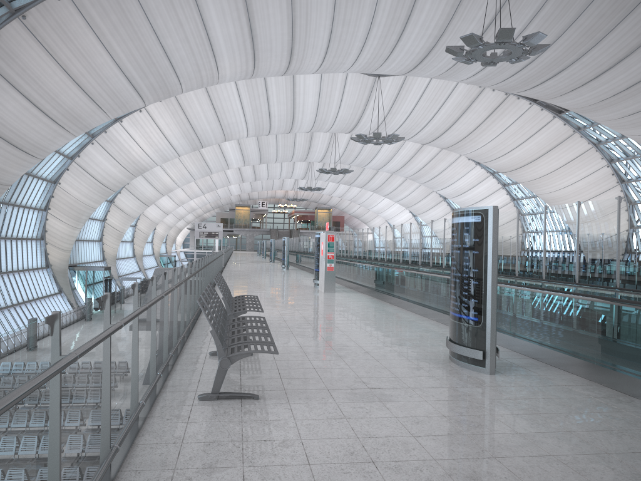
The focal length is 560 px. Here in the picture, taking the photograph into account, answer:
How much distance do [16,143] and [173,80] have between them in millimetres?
8078

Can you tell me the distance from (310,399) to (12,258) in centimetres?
3873

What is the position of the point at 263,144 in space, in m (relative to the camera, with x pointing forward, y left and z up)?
(61.70, 6.30, 10.68)

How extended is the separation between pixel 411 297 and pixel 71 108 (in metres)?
21.4

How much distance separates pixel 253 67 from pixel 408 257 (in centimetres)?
1700

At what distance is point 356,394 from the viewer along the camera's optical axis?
5.21 metres

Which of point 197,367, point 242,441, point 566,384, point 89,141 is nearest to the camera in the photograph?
point 242,441

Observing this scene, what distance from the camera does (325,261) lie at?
1685 cm

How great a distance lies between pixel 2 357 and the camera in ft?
6.27

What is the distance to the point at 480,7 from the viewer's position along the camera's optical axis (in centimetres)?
2648

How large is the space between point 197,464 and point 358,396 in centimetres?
201

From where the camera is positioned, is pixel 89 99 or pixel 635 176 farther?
pixel 635 176

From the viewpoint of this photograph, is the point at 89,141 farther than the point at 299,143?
No

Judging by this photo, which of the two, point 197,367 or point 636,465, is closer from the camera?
point 636,465

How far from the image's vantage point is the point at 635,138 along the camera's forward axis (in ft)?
121

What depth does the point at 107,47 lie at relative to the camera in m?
24.4

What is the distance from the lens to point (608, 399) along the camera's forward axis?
525cm

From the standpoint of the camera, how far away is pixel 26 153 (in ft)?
90.2

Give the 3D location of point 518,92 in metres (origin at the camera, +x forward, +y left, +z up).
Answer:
(35.57, -12.69, 9.49)

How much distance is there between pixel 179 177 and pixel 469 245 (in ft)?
196

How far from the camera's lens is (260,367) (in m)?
6.26

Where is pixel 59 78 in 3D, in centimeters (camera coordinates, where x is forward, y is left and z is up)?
(2479, 1164, 723)

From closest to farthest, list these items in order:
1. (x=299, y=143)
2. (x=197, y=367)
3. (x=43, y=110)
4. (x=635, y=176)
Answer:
(x=197, y=367)
(x=43, y=110)
(x=635, y=176)
(x=299, y=143)
